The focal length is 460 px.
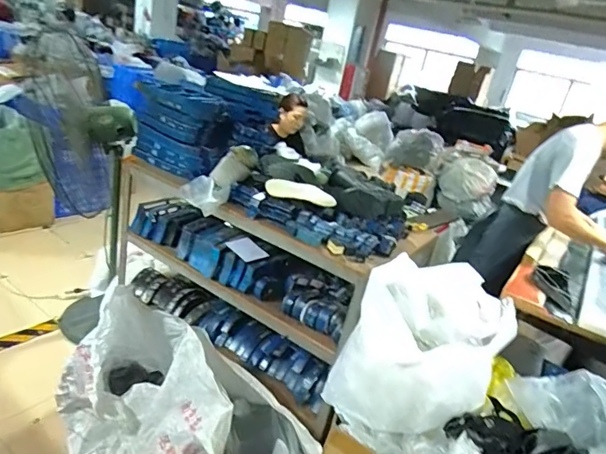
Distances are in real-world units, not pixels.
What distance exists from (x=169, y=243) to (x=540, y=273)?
4.453 ft

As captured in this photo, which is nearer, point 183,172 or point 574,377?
point 574,377

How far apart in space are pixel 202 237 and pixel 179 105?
1.588ft

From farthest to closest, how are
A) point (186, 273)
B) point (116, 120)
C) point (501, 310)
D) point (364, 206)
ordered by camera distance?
point (116, 120), point (186, 273), point (364, 206), point (501, 310)

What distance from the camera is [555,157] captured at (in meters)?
1.634

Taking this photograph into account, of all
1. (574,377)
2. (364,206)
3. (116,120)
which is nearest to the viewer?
(574,377)

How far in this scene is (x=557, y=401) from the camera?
1019 millimetres

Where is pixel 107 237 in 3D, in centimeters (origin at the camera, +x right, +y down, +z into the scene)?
(-93.3, 5.2, 219.6)

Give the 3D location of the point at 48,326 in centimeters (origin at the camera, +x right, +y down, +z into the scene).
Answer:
(-122.3, 47.9, 220.5)

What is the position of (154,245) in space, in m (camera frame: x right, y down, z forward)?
(-0.587, 0.075, 1.813)

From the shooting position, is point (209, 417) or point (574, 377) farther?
point (209, 417)

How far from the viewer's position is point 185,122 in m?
1.701

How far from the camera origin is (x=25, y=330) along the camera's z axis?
2165 mm

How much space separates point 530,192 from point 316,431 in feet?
3.831

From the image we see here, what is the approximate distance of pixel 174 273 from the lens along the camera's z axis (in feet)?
7.087

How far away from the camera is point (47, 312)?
2304 millimetres

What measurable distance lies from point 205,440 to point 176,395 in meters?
0.257

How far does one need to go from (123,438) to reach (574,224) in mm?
1828

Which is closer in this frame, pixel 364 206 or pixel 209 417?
pixel 209 417

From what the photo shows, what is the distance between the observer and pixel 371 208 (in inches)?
61.22

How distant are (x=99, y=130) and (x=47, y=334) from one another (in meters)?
1.024

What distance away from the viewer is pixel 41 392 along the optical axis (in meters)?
1.821

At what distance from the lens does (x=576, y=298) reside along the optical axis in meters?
1.338
